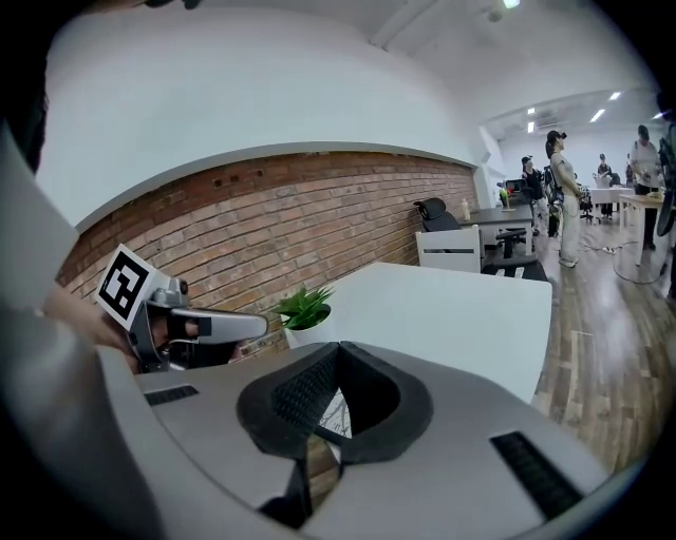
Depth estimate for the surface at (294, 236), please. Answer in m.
About 0.750 metres
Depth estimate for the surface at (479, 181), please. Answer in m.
About 1.853 metres
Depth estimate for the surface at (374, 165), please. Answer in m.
About 0.953 metres
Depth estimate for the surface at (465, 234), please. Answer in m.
About 0.678 metres
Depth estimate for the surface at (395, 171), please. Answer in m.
About 1.046 metres
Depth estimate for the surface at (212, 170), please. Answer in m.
About 0.544 metres
